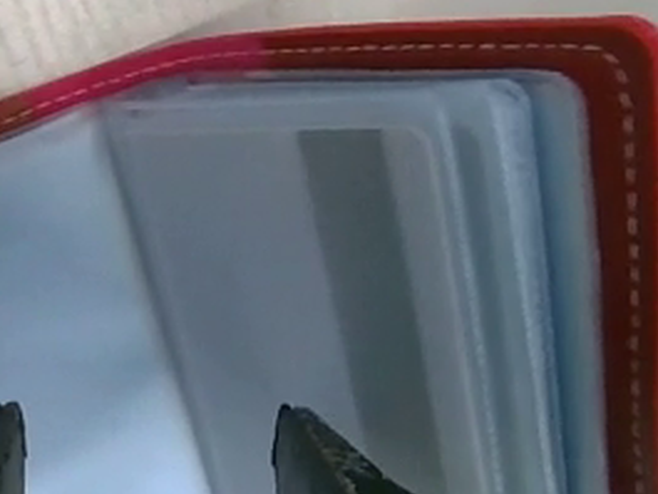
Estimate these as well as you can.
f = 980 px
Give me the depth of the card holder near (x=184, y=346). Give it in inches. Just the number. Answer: 6.4
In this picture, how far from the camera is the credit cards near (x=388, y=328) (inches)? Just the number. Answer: 5.3
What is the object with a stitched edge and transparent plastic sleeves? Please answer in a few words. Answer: A card holder
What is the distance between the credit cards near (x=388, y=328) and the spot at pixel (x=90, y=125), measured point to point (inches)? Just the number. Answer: 2.3
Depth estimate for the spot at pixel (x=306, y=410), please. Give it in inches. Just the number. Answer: 5.6
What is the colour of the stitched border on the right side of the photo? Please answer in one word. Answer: Red
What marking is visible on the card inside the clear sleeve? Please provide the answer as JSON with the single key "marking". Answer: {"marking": "dark stripe"}
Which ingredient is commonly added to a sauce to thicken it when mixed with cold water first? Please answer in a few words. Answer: Cornstarch (cornflour)
